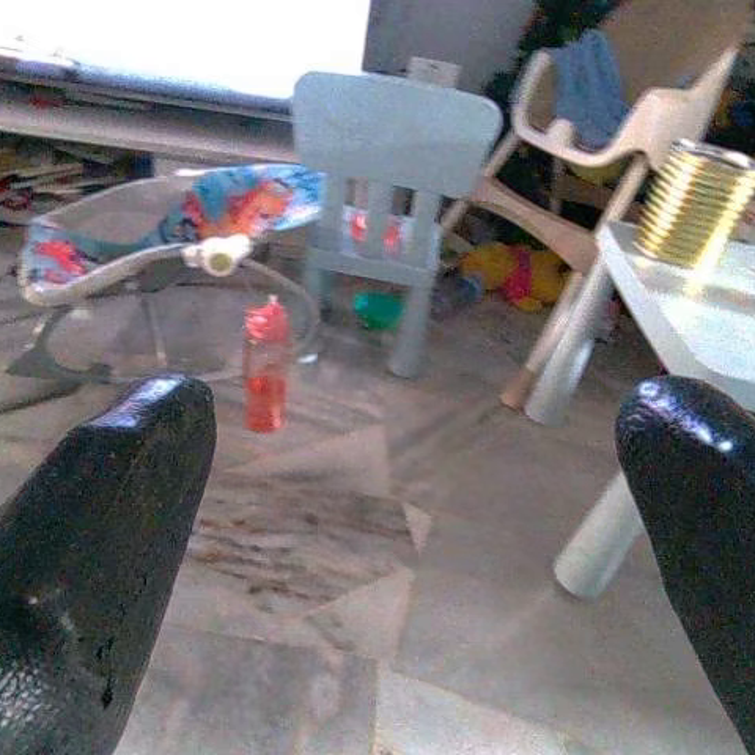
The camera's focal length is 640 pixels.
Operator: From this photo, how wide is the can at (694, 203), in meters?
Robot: 0.147 m
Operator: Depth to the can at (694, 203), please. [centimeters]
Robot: 102.0 cm
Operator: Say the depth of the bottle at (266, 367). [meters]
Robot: 1.167 m
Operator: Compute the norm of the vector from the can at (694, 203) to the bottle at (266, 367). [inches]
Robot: 30.2 in
